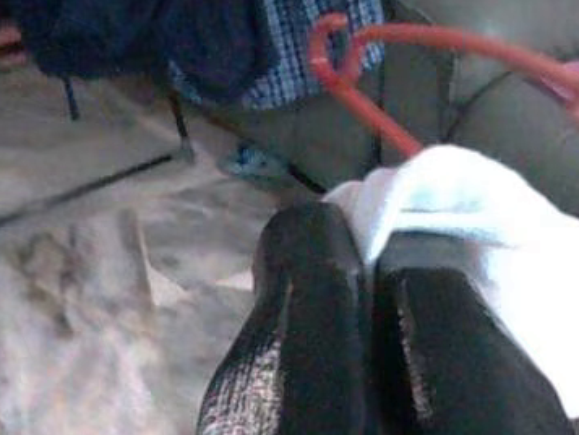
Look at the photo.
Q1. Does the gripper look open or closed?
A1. The gripper looks closed or nearly closed, with its two fingers close together.

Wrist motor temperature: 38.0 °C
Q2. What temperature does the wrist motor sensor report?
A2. The wrist motor sensor reports 38.0 °C.

Q3. Who's farther from the camera here, pixel (404, 286) or pixel (540, 143)?
A3. Of pixel (404, 286) and pixel (540, 143), the one sitting further away is pixel (540, 143).

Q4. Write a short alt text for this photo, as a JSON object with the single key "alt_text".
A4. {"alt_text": "A robot's dark gripper fingers beside a white cloth, with a reddish hanger and dark blue and checked fabric behind."}

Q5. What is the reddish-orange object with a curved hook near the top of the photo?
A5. It is a clothes hanger.

Q6. Depth to the white cloth seen at (500, 252), please.
A6. The white cloth seen at (500, 252) is at a depth of 3.7 in.

